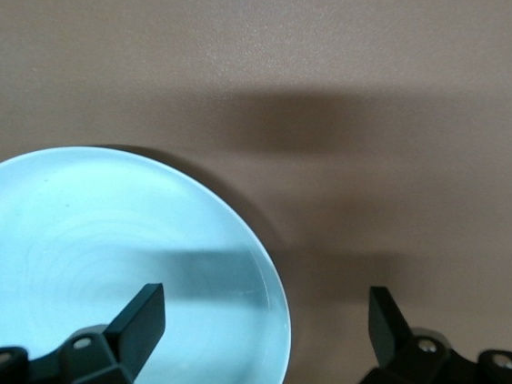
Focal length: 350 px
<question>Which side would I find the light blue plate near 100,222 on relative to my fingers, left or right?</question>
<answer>It's left for the light blue plate near 100,222.</answer>
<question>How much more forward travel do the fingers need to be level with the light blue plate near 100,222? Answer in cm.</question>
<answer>Close to 1.8 centimeters.</answer>
